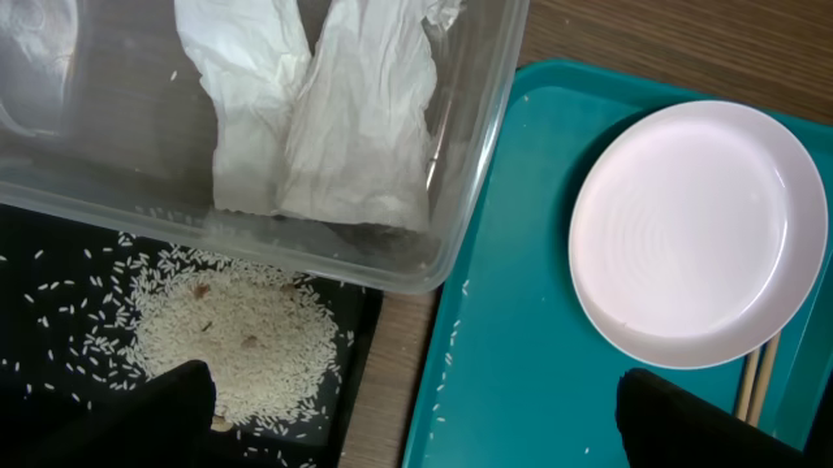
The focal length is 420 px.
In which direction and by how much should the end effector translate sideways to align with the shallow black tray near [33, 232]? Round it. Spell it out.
left: twenty-five centimetres
